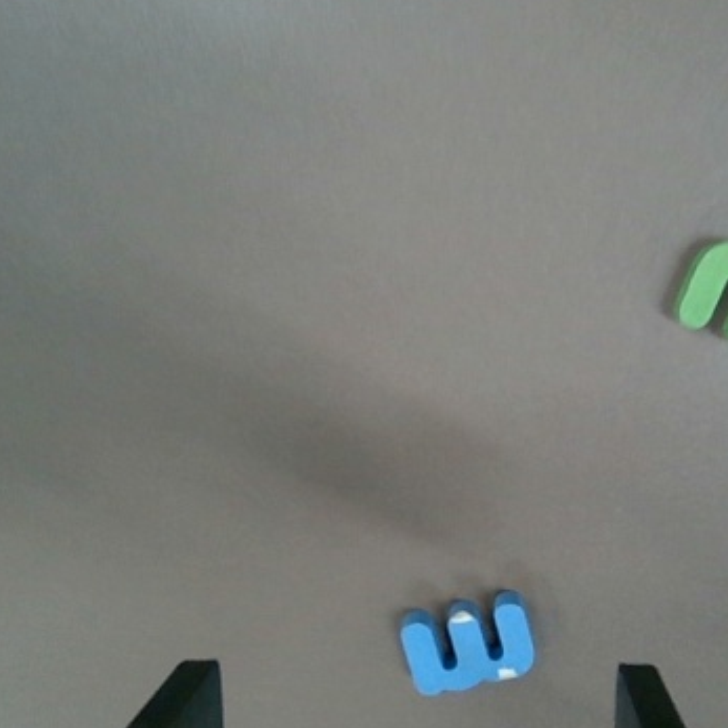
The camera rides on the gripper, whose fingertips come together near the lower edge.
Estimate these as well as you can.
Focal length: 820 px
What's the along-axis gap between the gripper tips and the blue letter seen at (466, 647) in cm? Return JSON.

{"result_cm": 6.9}

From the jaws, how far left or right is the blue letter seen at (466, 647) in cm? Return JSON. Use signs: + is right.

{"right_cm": 1.0}

